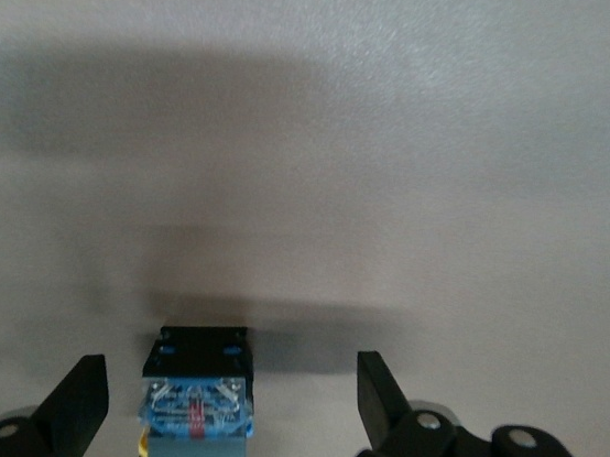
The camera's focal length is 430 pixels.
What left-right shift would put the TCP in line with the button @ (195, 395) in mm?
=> left: 9 millimetres
